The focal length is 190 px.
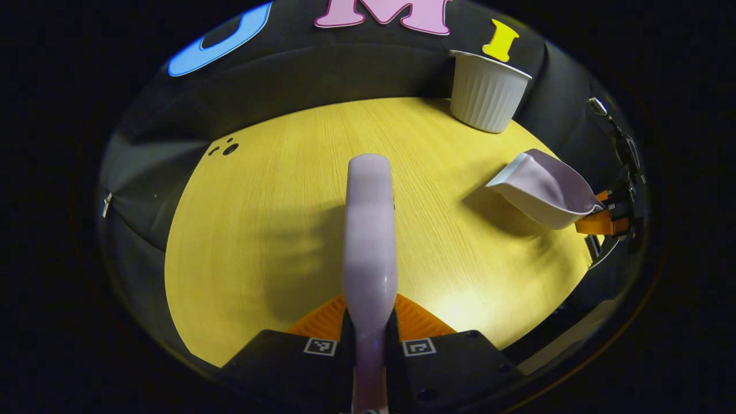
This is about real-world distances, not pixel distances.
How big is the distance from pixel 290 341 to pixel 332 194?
0.232m

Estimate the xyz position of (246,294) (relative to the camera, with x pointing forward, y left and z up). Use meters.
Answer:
(0.188, 0.168, -0.133)

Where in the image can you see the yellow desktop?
(259,242)

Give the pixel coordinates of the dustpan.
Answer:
(543,190)

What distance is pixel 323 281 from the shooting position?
0.202 metres

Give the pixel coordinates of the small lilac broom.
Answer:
(370,230)

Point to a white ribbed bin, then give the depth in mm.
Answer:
(487,92), 271 mm

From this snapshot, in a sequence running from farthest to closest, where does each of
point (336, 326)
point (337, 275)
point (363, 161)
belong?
point (337, 275)
point (363, 161)
point (336, 326)

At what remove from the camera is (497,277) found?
0.189 meters

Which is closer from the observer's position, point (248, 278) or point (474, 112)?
point (248, 278)

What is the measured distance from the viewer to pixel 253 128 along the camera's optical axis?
1.380 ft

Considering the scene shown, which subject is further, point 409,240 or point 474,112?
point 474,112

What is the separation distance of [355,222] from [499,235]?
231 mm

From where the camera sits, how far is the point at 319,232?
23.9 centimetres

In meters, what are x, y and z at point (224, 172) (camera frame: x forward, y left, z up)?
(0.324, 0.333, 0.098)

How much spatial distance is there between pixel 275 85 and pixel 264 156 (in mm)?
231

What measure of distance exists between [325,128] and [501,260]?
446 mm

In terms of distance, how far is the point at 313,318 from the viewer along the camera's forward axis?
0.323 ft

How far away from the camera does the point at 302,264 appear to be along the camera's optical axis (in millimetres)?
215

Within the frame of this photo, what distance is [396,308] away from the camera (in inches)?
4.45

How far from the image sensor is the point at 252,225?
24.7cm
